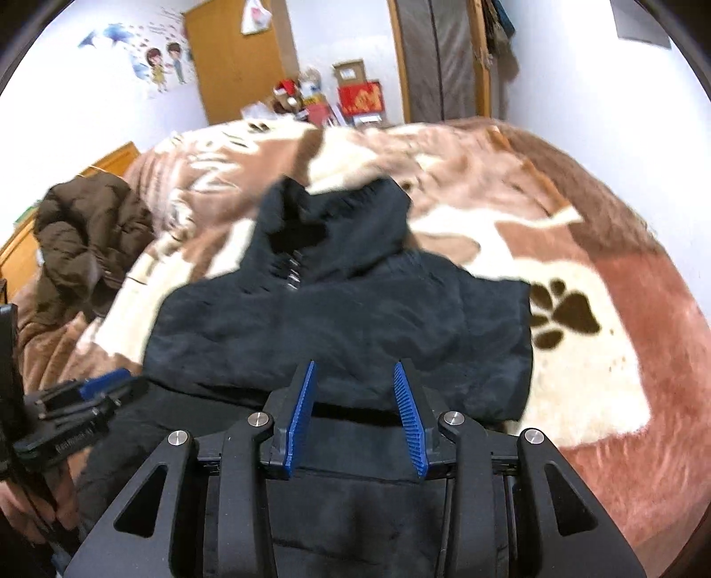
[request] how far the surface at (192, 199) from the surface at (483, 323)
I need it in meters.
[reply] The distance is about 0.686 meters.
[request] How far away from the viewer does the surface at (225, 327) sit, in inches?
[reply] Roughly 11.8 inches from the viewpoint.
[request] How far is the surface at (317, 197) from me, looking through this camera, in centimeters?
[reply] Around 52.6 centimeters.
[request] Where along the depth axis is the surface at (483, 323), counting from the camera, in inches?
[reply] I'd say 10.5 inches.
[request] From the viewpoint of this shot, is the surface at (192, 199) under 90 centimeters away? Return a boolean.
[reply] true
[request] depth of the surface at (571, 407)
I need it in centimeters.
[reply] Roughly 20.5 centimeters from the viewpoint.
